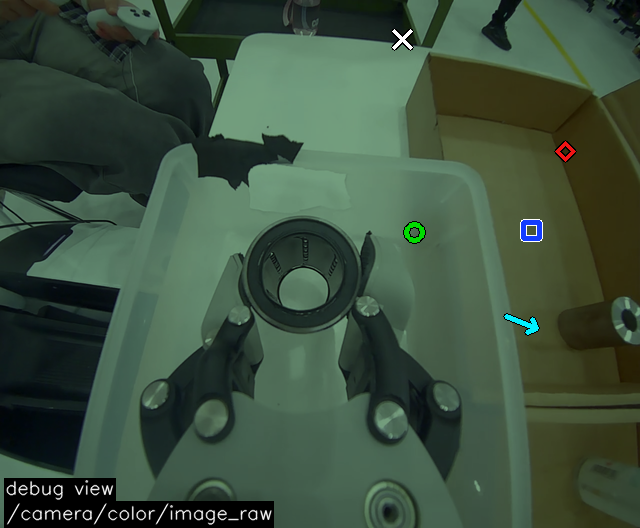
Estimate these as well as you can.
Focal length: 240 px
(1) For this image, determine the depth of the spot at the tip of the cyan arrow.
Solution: 20.6 centimetres.
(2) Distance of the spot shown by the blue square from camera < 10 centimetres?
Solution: No
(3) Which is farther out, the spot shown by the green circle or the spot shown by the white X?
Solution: The spot shown by the white X lies farther out.
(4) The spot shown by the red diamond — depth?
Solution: Depth: 27.3 centimetres.
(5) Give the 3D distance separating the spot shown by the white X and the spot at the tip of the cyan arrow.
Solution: Somewhere around 85.4 centimetres.
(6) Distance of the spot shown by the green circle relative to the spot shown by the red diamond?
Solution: Looks like 26.2 centimetres.
